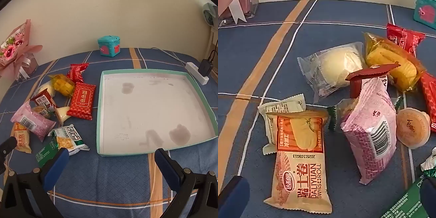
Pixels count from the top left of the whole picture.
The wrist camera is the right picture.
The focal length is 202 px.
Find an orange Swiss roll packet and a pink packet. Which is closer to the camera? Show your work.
Orange Swiss roll packet: at (301, 160), depth ≈ 18.5 cm
Pink packet: at (372, 135), depth ≈ 15.0 cm
Compare the depths: 15.0 < 18.5
Answer: pink packet
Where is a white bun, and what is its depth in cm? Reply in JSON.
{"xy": [334, 67], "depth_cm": 26.0}
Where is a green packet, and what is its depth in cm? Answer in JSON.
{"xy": [406, 216], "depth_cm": 16.1}
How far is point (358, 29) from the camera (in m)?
0.38
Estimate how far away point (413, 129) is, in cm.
21.9
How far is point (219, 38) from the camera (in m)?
0.39
